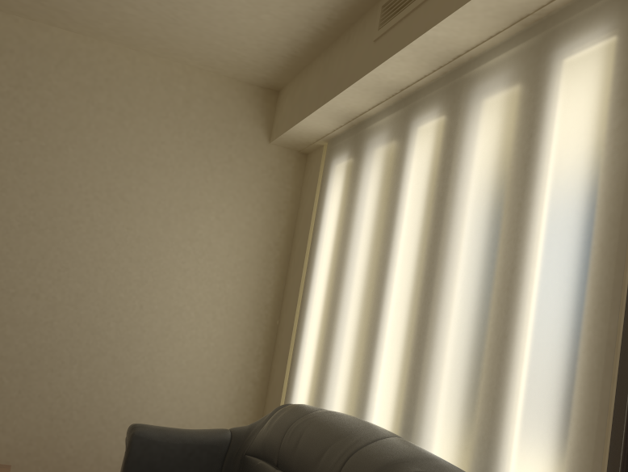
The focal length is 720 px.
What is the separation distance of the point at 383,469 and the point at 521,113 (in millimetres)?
1443

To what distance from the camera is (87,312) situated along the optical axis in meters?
4.73

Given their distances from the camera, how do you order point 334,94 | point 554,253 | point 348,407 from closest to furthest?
1. point 554,253
2. point 348,407
3. point 334,94

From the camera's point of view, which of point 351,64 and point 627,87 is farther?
point 351,64

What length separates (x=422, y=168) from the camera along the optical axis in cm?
349

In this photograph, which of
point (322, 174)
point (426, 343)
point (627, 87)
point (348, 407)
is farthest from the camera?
point (322, 174)

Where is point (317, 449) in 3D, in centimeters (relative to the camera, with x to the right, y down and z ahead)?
(2, 88, 293)

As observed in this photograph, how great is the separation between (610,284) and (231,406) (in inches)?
133

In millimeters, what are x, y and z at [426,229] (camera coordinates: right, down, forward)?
(522, -31, 3322)

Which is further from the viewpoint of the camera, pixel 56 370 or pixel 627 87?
pixel 56 370

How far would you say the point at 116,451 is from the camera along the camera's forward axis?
186 inches

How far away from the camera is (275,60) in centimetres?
475

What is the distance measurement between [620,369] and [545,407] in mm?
320

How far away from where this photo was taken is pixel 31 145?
4.70 meters

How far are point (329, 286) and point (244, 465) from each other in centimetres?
118

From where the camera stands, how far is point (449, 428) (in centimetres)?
280

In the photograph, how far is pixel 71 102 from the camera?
189 inches

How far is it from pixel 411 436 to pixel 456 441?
356 millimetres

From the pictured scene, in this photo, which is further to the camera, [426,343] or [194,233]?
[194,233]

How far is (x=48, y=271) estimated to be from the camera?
466 cm

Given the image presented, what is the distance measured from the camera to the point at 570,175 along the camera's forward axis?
244 cm

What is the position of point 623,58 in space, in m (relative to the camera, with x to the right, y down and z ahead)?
(0.99, -0.57, 2.32)

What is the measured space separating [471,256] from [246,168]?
8.58 ft
